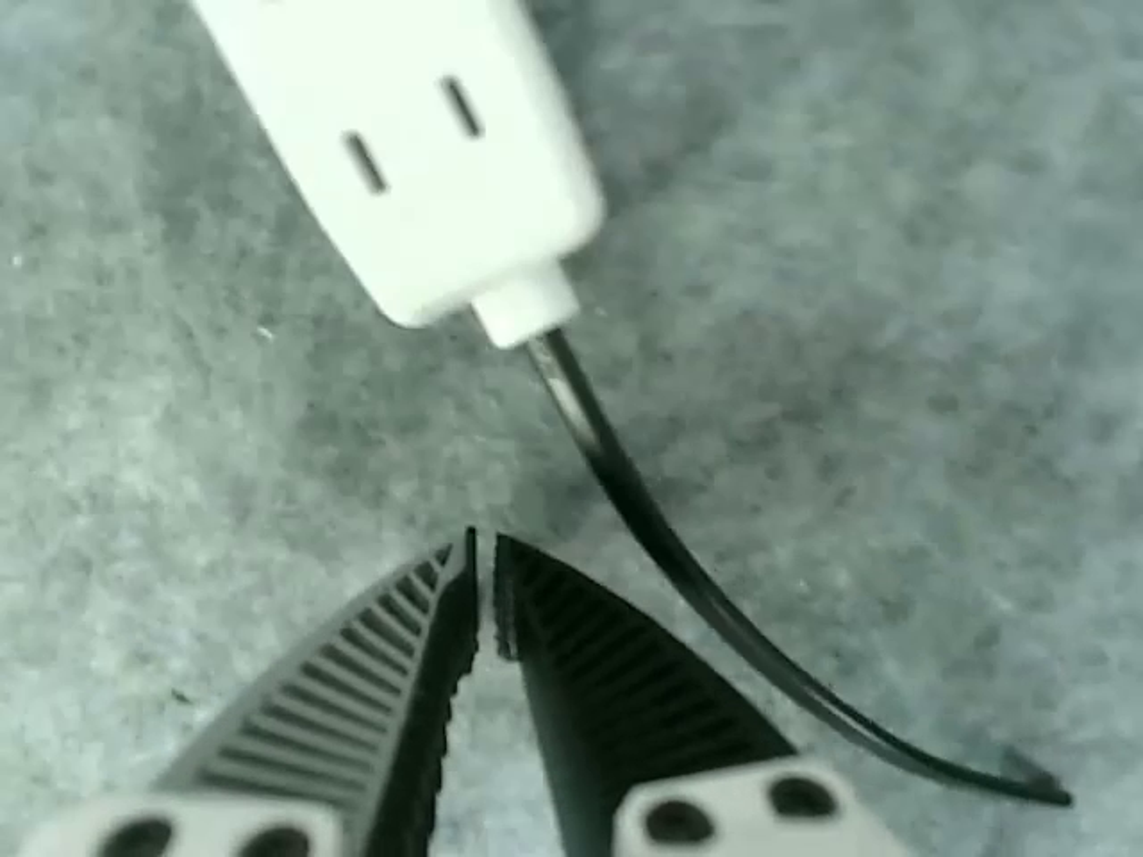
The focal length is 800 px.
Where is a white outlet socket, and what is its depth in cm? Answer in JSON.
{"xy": [418, 163], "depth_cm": 8.7}
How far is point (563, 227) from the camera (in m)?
0.09
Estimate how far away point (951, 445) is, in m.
0.12
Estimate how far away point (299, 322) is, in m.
0.12
